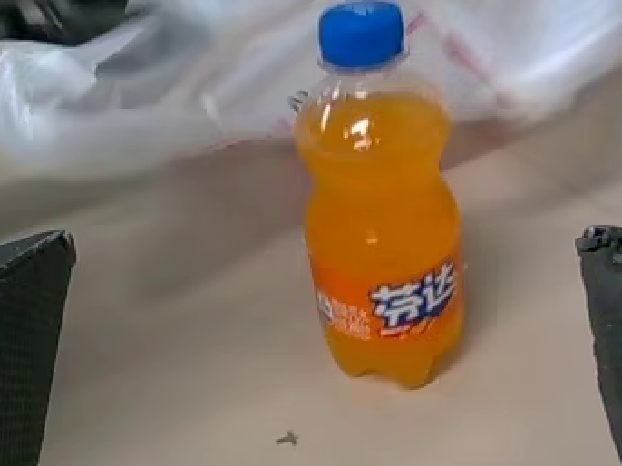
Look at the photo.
Question: Which one is closer to the lens, point column 323, row 271 or point column 593, row 320, in this image? Answer in JSON.
Answer: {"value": "point column 593, row 320"}

Question: Which lies at the greater depth: point column 452, row 209 or point column 577, row 180? Answer in JSON.
Answer: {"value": "point column 577, row 180"}

Question: What depth would a depth sensor at the camera report for point column 541, row 191, in centimeters? Answer in JSON.
Answer: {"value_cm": 39.6}

Question: Please report the distance between the lens and point column 272, row 465. Give it in centimeters. Answer in JSON.
Answer: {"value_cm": 28.2}

Question: Can you tell how far point column 365, row 225 is from the camera, in centimeters? Answer in JSON.
Answer: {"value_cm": 25.5}

Question: Taking depth into account, what's the distance between point column 323, row 271 and point column 365, row 225, in centimeters? Answer in JSON.
Answer: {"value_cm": 2.7}

Question: Find the real distance, not the image one, between point column 593, row 320 and point column 541, row 191. Give it in centimeters. Answer in JSON.
Answer: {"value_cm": 31.0}

